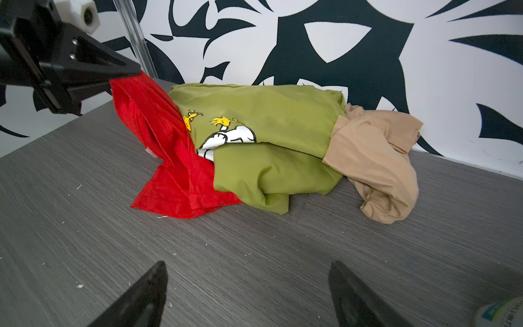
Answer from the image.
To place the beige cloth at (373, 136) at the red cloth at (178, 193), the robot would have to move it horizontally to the left in the image.
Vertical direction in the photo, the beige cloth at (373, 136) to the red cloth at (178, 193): down.
